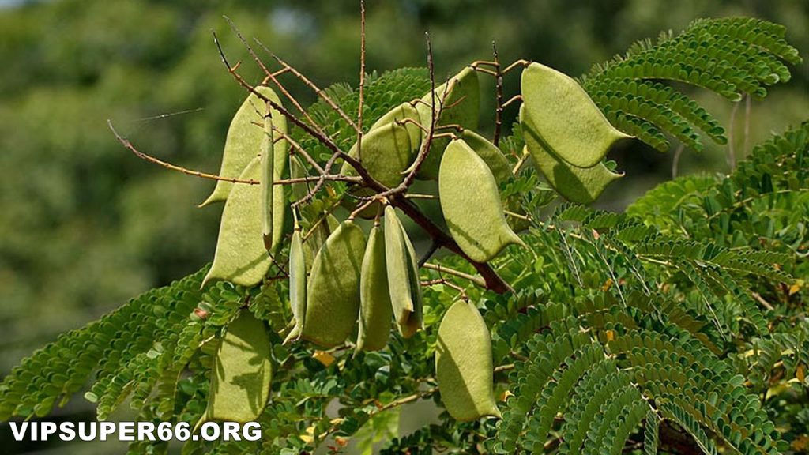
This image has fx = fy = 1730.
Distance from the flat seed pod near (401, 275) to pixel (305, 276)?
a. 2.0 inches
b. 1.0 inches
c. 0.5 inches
a
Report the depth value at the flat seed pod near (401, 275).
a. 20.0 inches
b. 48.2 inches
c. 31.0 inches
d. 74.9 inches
c
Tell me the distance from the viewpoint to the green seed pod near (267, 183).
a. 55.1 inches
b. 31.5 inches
b
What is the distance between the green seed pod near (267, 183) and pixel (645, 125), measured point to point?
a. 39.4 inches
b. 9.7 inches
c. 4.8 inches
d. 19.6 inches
b
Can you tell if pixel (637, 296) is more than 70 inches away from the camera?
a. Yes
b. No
b
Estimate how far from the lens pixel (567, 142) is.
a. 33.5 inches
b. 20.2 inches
a
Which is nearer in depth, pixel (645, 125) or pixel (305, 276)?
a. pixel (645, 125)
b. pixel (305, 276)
b
